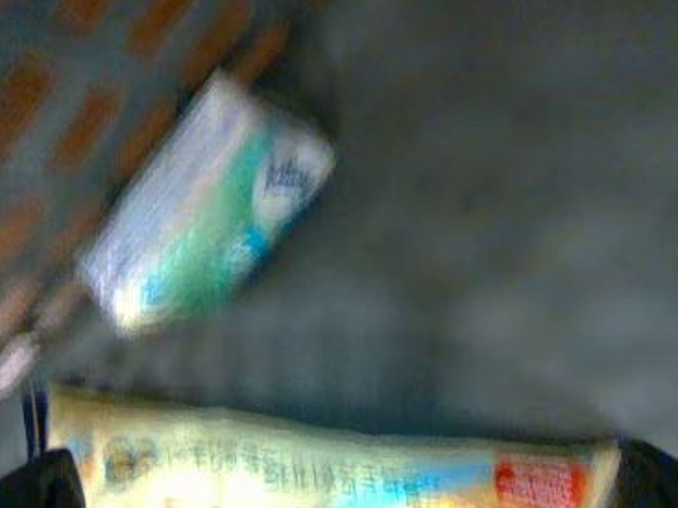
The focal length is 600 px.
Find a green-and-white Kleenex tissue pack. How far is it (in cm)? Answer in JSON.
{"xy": [213, 200], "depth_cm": 16.8}
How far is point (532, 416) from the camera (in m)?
0.21
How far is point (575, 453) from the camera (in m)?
0.20
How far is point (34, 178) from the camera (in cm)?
14.9
